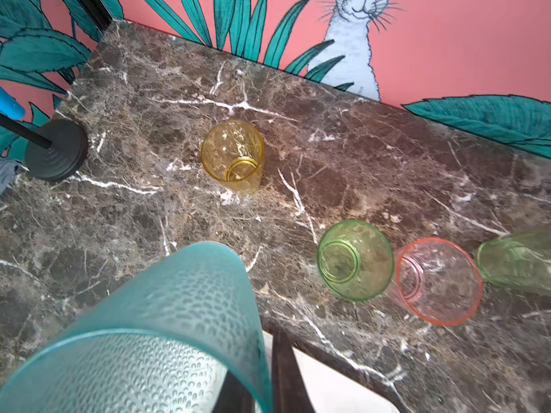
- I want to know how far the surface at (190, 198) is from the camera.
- About 0.384 meters
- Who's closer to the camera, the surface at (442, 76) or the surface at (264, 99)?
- The surface at (442, 76)
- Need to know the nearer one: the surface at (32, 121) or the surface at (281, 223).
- The surface at (281, 223)
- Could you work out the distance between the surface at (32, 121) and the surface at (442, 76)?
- About 0.753 meters
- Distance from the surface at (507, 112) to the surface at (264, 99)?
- About 0.361 meters
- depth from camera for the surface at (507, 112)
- About 0.362 meters
